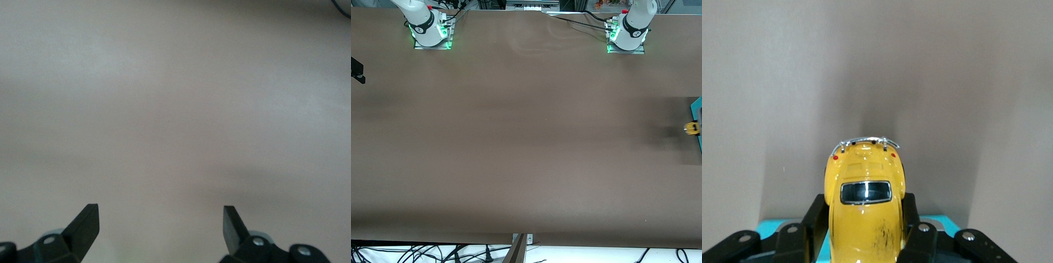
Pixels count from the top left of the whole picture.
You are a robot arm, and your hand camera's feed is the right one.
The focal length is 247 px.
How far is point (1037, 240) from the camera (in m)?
0.467
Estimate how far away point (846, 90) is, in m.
0.343
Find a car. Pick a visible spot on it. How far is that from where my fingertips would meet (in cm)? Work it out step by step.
Where the fingertips would meet: at (864, 206), depth ~ 16.4 cm
Car: at (866, 203), depth ~ 12.0 cm
Forward = object depth - fingertip depth = 12.0 - 16.4 = -4.4 cm
Right of the fingertips ~ 0.4 cm
Down from the fingertips ~ -1.8 cm
Total distance = sqrt(forward**2 + right**2 + down**2) = sqrt((-4.4)**2 + 0.4**2 + (-1.8)**2) = 4.8 cm
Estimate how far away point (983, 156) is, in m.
0.410
